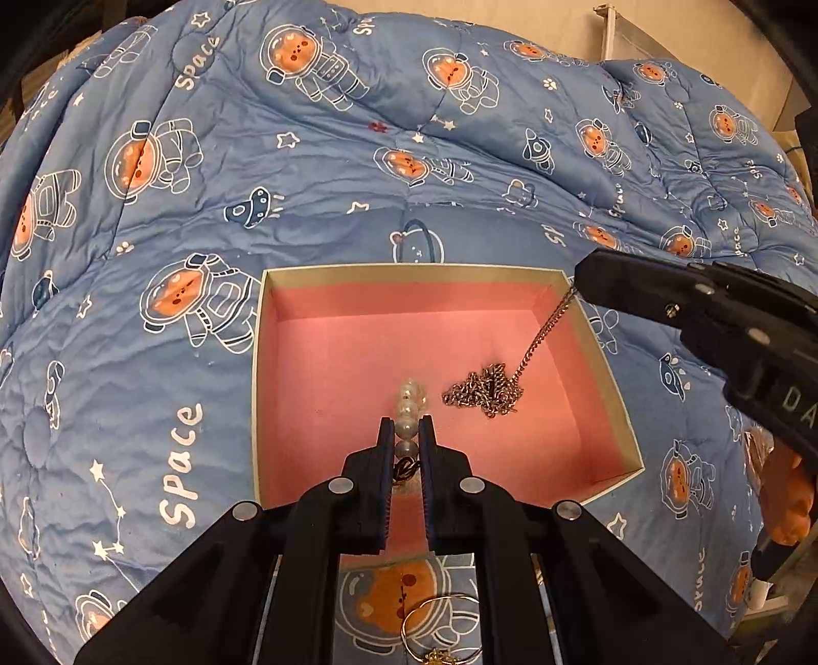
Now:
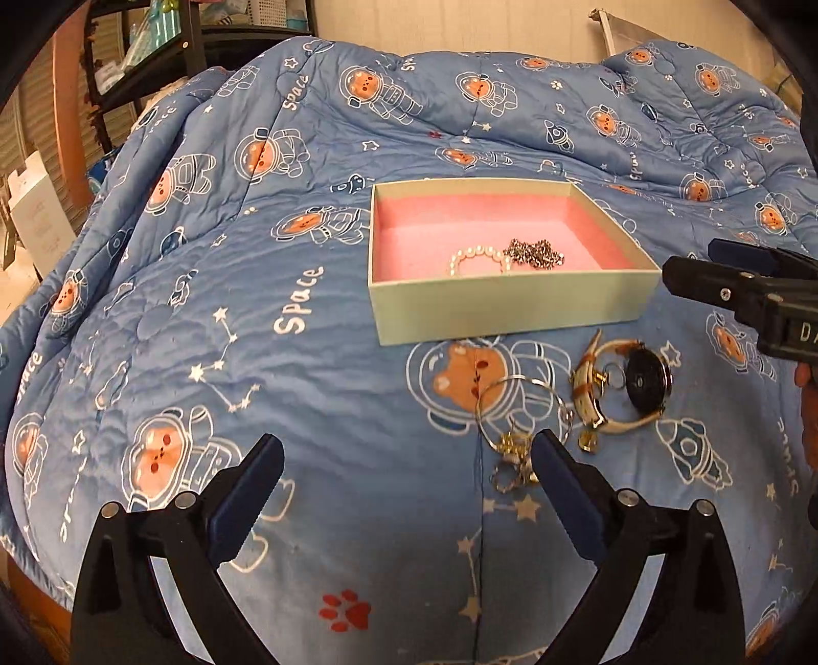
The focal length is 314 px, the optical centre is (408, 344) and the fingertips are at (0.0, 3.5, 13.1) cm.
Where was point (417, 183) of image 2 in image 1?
[333, 268]
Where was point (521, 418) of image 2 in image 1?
[446, 633]
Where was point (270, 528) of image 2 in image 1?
out of view
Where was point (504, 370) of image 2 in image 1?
[433, 586]
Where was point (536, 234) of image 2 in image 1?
[495, 341]
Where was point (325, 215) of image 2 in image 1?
[207, 281]
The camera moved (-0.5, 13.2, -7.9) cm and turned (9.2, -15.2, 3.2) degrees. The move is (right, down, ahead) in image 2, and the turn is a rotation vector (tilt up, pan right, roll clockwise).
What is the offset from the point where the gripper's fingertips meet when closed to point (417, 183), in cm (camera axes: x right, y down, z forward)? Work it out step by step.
In image 1: (333, 268)
Lens distortion: too large to triangulate
Estimated depth ≈ 25.7 cm
Right of the camera ≈ 0.8 cm
Down from the camera ≈ -14.5 cm
From the fingertips = (right, down, depth) − fingertips = (0.8, -14.5, 25.7) − (0.0, 3.5, 13.1) = (0.8, -18.0, 12.6) cm
Between the fingers? no
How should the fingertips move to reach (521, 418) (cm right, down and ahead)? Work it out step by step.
In image 1: (446, 633)
Lens distortion: too large to triangulate
Estimated depth ≈ 15.8 cm
Right of the camera ≈ 6.1 cm
Down from the camera ≈ 4.0 cm
From the fingertips = (right, down, depth) − fingertips = (6.1, 4.0, 15.8) − (0.0, 3.5, 13.1) = (6.1, 0.5, 2.7) cm
Between the fingers? no
